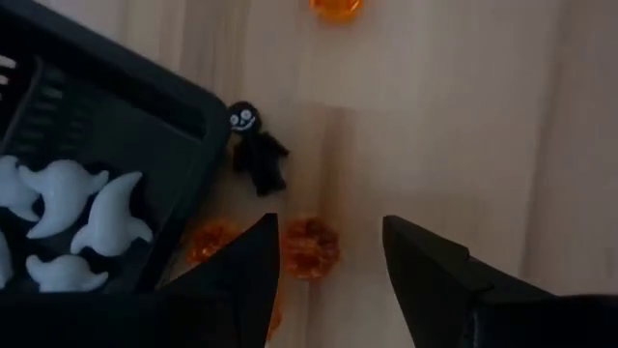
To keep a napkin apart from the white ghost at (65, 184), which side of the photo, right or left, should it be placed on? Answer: right
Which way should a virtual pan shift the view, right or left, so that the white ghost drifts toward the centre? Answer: left
